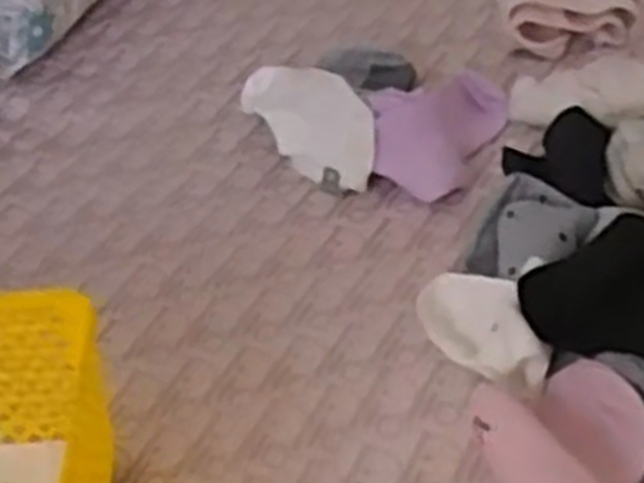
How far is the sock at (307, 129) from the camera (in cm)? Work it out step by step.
Opposite edges: (253, 72), (366, 189)
True span ≈ 12.1 cm
Span in pixels = √((366 - 253)² + (189 - 72)²) = 163 px
Focal length ≈ 1100 px
Depth = focal length · true span / span in pixels = 1100 · 12.1 / 163 = 81.7 cm
